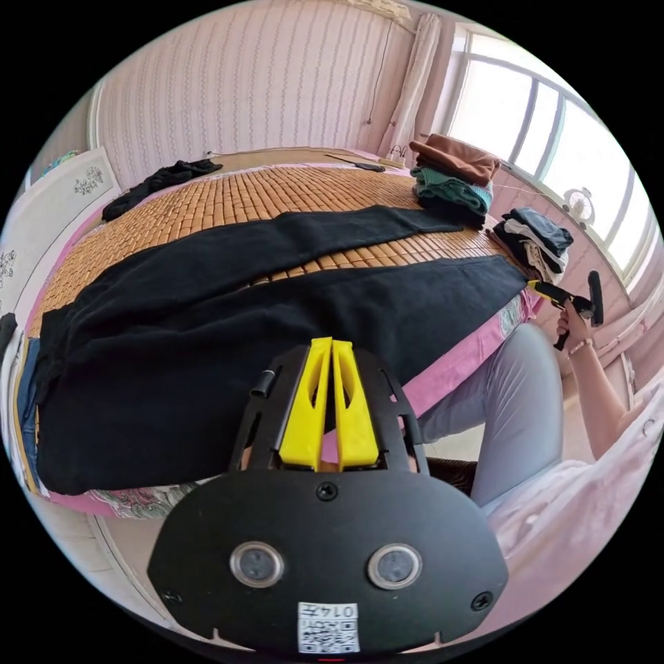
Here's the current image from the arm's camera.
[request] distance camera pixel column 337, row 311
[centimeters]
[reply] approximately 23.8 cm
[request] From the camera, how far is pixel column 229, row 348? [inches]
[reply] approximately 7.6 in
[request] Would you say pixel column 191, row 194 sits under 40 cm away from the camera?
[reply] nope
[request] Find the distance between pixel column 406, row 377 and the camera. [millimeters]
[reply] approximately 217 mm
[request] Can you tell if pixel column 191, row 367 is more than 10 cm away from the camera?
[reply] yep
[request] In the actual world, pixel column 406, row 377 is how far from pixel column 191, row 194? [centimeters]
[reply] approximately 98.0 cm
